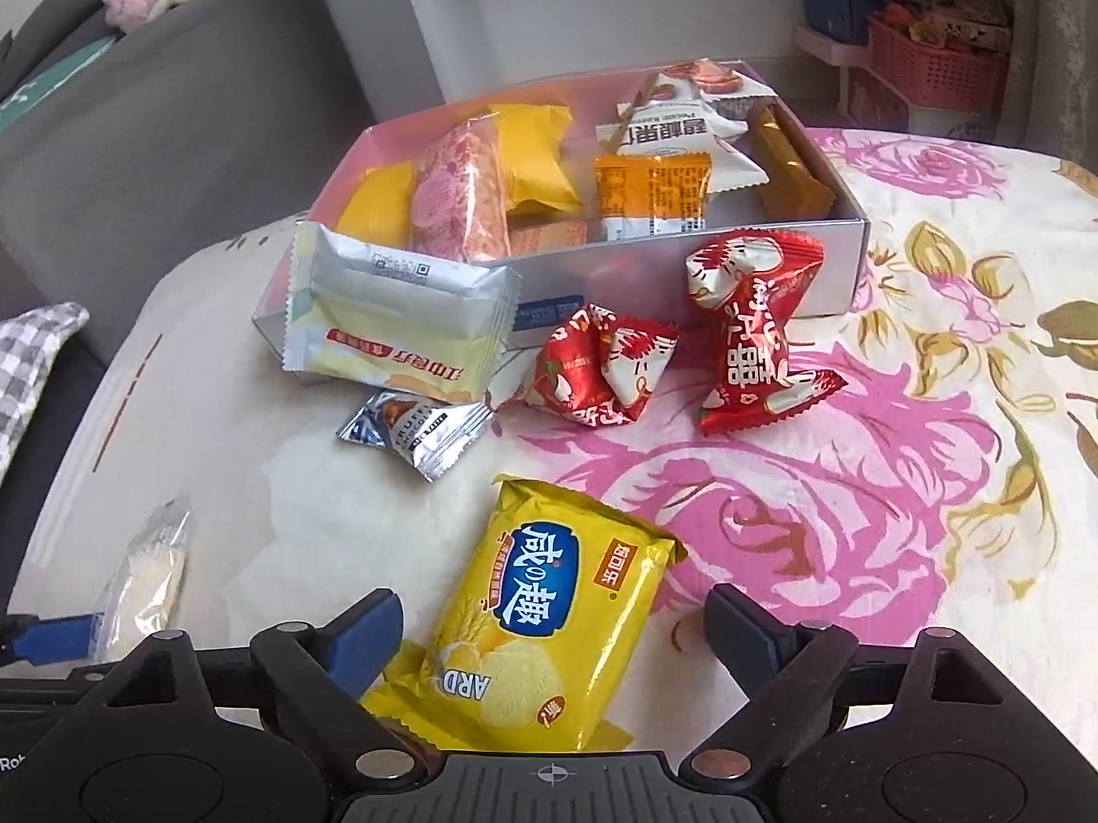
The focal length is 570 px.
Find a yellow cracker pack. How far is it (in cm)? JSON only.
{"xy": [553, 619], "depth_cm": 14.6}
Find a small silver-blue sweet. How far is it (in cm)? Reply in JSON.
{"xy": [416, 428], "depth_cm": 19.4}
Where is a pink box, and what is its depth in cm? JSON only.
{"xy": [821, 266], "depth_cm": 17.3}
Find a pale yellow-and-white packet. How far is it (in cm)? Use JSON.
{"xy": [399, 311], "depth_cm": 18.9}
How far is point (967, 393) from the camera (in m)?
0.176
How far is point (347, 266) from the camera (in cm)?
18.2
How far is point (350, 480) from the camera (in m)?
0.214
